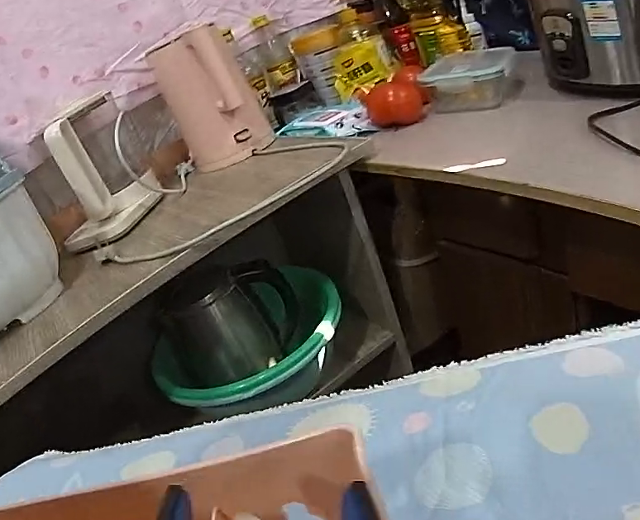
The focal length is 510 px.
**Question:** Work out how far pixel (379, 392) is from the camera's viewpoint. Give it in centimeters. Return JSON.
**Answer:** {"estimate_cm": 37.2}

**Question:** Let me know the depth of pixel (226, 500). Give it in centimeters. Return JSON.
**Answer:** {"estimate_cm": 16.8}

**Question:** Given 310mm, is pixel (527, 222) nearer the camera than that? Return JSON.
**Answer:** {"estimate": false}

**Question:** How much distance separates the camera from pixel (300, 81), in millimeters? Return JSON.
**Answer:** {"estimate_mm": 979}

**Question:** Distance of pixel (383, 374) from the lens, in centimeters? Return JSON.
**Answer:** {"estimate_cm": 92.4}

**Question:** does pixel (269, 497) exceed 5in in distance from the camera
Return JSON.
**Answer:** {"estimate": true}

